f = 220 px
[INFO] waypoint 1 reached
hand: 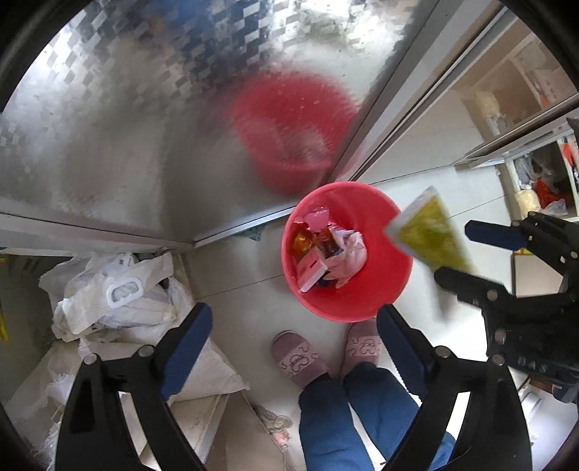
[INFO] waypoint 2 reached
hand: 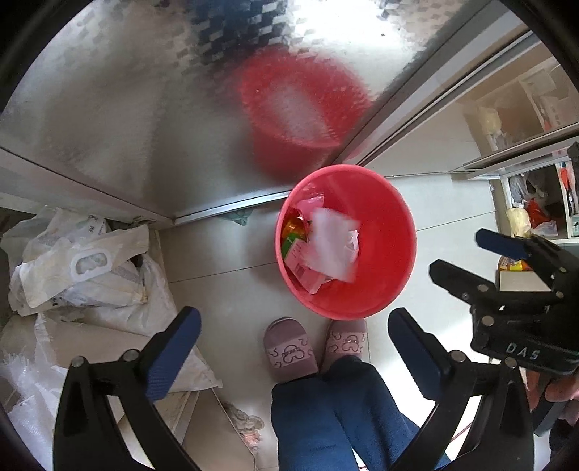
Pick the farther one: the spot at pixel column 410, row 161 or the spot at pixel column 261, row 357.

The spot at pixel column 261, row 357

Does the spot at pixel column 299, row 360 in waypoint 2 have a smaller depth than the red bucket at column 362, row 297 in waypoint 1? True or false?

False

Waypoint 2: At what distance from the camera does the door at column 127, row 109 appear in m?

Around 0.081 m

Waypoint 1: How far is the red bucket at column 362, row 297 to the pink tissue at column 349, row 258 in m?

Around 0.077 m

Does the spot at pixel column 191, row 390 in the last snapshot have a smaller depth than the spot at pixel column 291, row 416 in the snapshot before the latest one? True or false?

True

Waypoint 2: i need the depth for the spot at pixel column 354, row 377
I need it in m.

Around 0.370 m

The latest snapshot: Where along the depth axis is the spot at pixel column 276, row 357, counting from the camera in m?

Around 0.435 m

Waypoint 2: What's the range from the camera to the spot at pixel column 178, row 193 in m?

Around 0.254 m

